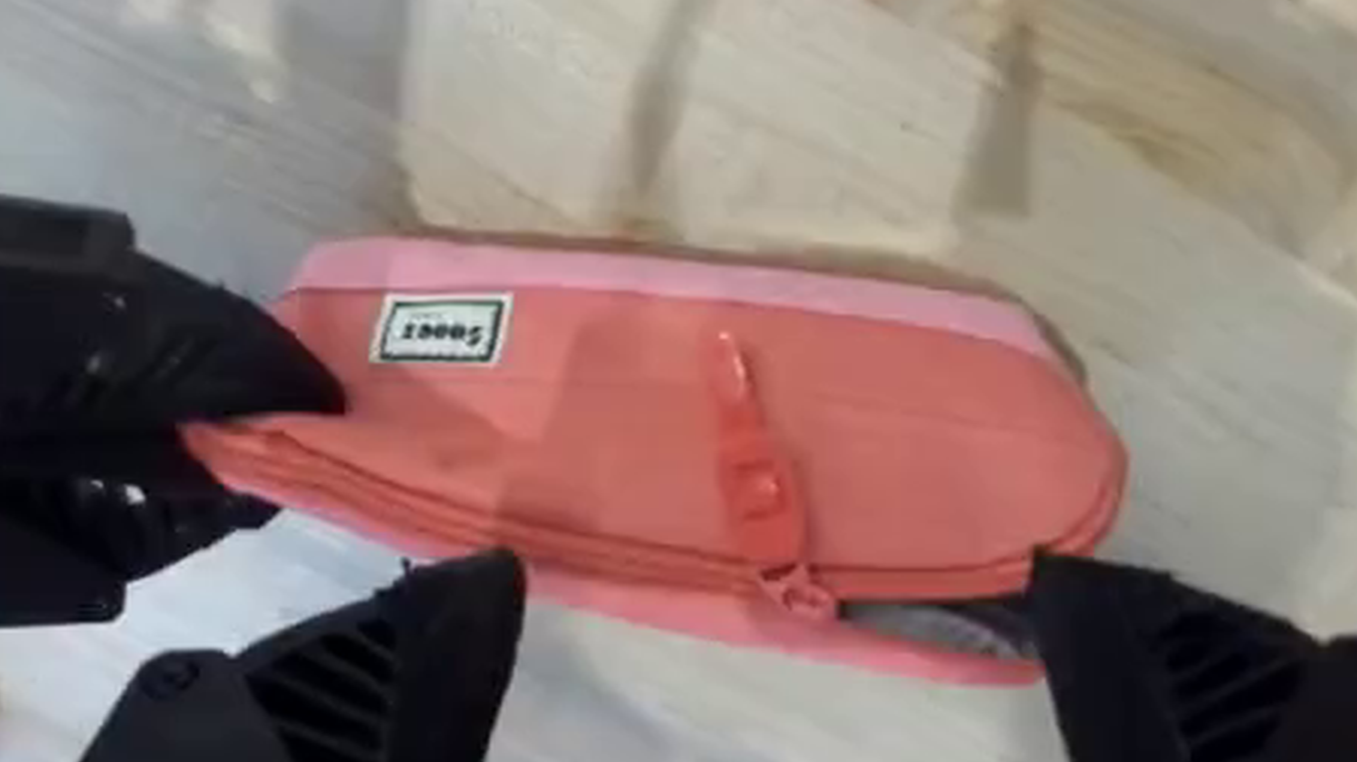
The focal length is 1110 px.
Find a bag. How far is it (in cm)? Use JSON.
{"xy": [778, 458], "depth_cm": 25.4}
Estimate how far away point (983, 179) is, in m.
0.288
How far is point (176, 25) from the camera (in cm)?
29.9
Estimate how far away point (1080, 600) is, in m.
0.165
